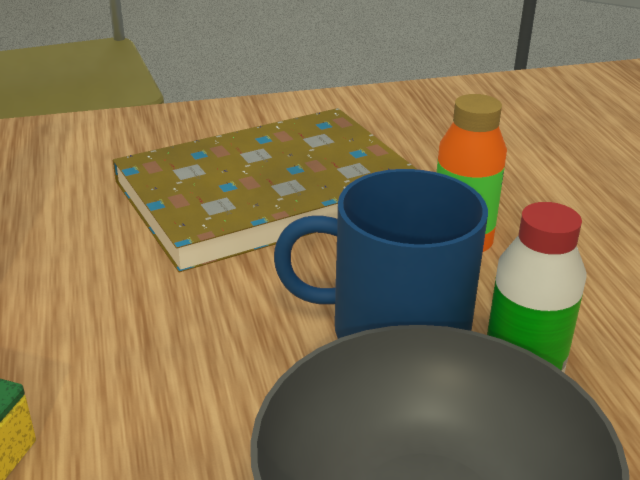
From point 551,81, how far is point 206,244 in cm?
43.5

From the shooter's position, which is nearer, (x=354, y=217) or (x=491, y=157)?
(x=354, y=217)

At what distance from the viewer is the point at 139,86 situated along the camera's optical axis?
1906 mm

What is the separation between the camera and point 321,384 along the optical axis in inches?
17.42

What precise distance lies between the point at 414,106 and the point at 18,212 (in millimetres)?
362

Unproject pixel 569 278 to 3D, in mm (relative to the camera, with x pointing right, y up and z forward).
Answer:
(127, -20, 441)

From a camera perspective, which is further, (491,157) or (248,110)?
(248,110)

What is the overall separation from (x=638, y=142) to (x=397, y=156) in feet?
0.74

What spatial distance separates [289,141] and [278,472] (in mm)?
343

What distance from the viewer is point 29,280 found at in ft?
1.86

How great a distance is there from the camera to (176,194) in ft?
2.03

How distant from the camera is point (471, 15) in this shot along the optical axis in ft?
12.03

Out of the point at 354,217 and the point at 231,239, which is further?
the point at 231,239

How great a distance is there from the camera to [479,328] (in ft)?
1.74

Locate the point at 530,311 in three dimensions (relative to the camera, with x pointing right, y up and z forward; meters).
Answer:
(0.109, -0.037, 0.448)

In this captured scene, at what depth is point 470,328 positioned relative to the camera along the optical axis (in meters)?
0.51

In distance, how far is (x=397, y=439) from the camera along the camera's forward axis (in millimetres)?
448
